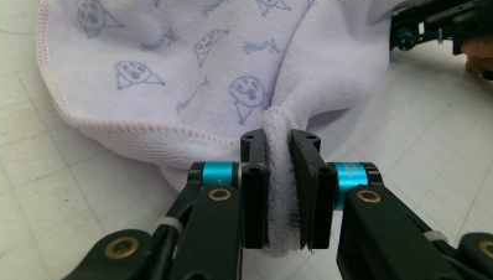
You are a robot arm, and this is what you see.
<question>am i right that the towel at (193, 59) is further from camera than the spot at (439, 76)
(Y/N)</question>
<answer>N</answer>
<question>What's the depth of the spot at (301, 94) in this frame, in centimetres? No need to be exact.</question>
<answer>14 cm</answer>
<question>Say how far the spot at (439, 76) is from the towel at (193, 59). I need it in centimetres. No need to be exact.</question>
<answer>26 cm</answer>
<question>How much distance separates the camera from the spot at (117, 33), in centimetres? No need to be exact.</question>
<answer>16 cm</answer>
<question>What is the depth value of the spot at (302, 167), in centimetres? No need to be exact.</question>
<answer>9 cm</answer>
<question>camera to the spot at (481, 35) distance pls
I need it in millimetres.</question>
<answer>231 mm</answer>
